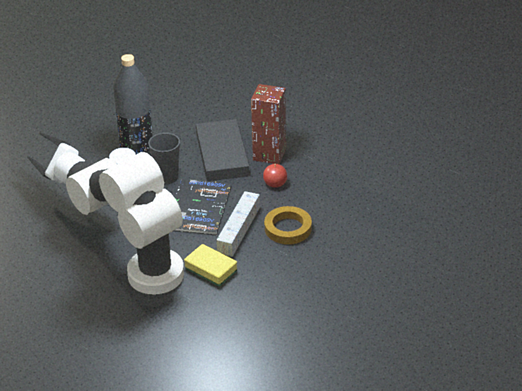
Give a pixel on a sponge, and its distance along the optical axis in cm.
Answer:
(210, 265), 295.2 cm

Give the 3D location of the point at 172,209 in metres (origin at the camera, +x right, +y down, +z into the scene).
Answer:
(-0.199, 0.032, 2.833)

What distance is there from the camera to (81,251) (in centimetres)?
304.5

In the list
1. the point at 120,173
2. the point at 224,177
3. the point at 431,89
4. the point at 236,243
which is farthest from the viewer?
the point at 431,89

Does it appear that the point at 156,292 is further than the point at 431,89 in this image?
No

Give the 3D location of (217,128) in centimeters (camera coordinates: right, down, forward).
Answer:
(-11.6, -18.0, 336.2)

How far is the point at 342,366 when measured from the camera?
2738 mm

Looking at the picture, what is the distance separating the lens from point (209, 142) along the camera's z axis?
3313 mm

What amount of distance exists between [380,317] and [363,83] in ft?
3.06

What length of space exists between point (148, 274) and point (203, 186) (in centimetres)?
37.6

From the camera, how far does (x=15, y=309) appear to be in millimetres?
2895

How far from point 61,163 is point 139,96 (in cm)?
26.3

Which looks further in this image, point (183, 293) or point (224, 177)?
point (224, 177)

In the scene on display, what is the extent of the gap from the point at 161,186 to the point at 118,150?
0.35m

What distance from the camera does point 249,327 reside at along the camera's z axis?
2.83 metres

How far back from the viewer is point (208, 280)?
295.3 centimetres

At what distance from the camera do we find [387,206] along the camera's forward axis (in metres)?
3.15

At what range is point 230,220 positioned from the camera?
3.06 m
